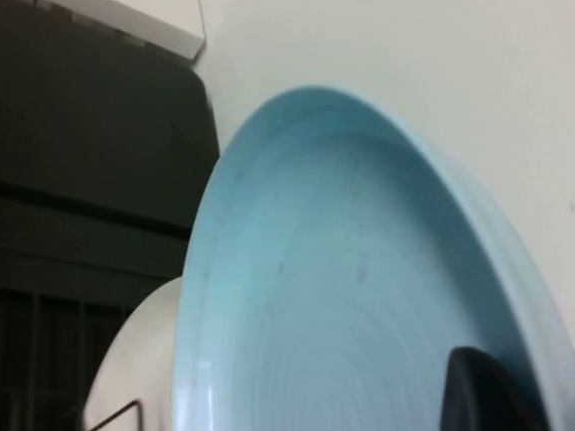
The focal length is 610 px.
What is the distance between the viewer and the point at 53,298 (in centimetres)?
40.7

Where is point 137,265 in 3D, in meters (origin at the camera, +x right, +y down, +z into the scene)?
(-0.117, 0.039, 0.475)

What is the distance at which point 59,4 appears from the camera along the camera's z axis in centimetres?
70.1

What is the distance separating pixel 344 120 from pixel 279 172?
0.133 ft

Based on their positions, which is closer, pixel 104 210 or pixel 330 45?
pixel 104 210

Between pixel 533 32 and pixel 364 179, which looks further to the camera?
pixel 533 32

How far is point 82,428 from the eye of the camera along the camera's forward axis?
1.171ft

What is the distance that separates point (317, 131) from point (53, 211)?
0.322 meters

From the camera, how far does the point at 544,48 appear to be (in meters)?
0.381

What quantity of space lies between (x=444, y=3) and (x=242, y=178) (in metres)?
0.296

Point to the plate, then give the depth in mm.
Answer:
(327,308), 209 mm

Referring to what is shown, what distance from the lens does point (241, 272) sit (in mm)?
250

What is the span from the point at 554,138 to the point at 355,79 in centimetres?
19.9

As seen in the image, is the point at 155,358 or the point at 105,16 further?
the point at 105,16

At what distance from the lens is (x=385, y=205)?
0.180m

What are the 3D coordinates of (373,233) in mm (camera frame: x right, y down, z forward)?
(26, 5, 186)

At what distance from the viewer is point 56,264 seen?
1.420 ft

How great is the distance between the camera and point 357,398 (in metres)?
0.195
